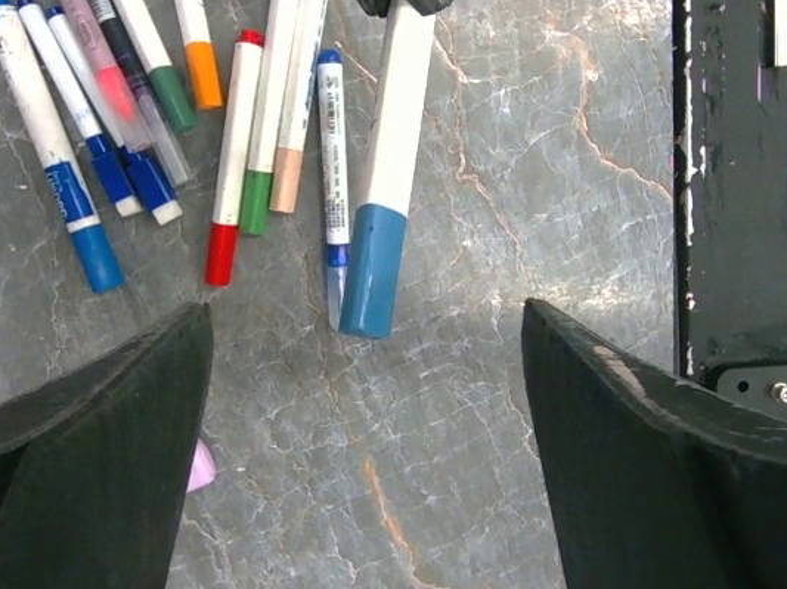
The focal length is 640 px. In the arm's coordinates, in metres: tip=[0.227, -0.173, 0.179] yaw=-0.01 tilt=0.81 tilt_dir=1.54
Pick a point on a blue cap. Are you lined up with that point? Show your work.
Blue cap: pixel (378, 220)
Going straight down, the gripper lands at: (364, 316)
Offset right in the image ~ 0.004 m
Offset up in the image ~ 0.022 m
Image right, in the arm's axes = (cos(yaw), sin(yaw)) = (cos(-0.01), sin(-0.01)) = (1.000, -0.010)
Image up, in the arm's axes = (-sin(yaw), cos(yaw)) = (0.010, 1.000)
Move = offset right * image right + offset up * image up = 0.004 * (1.000, -0.010) + 0.022 * (0.010, 1.000) = (0.004, 0.022) m
Target = tip + move = (0.227, -0.173) + (0.004, 0.022) = (0.231, -0.151) m
Length of the move = sqrt(0.004**2 + 0.022**2) = 0.022 m
Lined up (within 0.02 m)? 0.022 >= 0.02, so no
